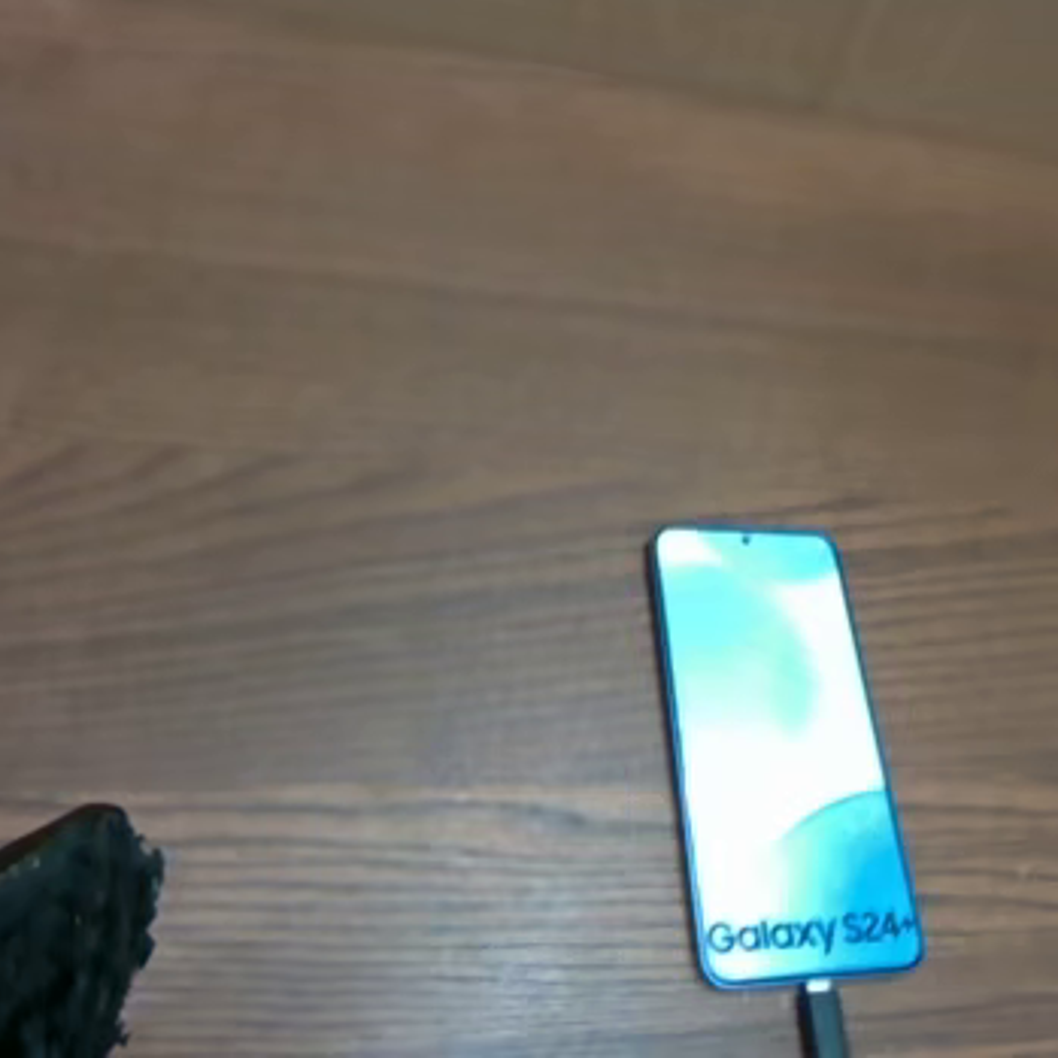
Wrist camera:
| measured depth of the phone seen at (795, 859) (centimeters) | 31.4 |
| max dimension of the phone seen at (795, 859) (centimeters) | 15.6 |
